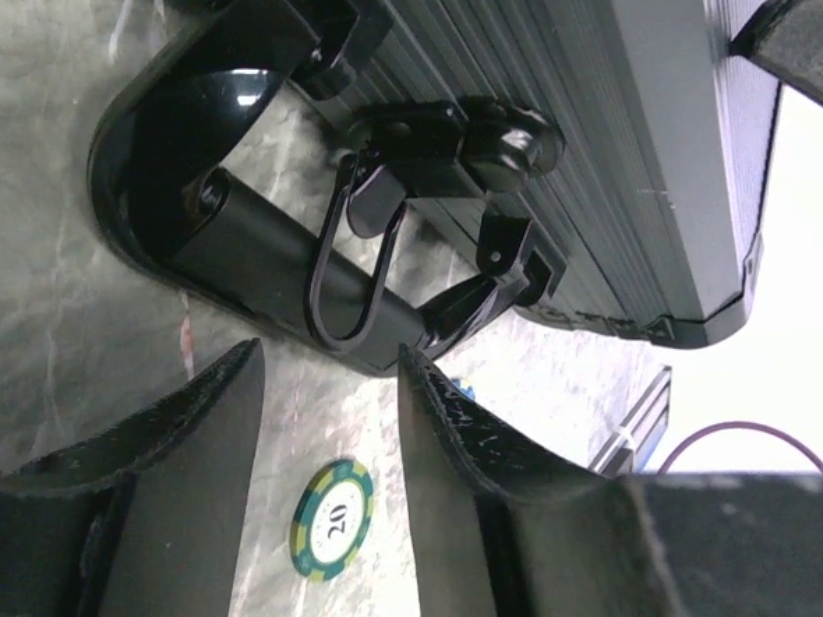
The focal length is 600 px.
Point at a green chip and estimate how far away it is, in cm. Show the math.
Position in the image: (335, 508)
Opposite edges: (304, 575), (360, 464)
Span in pixels = √((360 − 304)² + (575 − 464)²) = 124 px
True span ≈ 3.9 cm
Depth = focal length × true span ÷ span in pixels = 600 × 3.9 ÷ 124 = 18.9 cm
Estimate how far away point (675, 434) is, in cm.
66.4
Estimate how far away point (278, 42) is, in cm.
10.2
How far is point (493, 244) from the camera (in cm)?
18.3
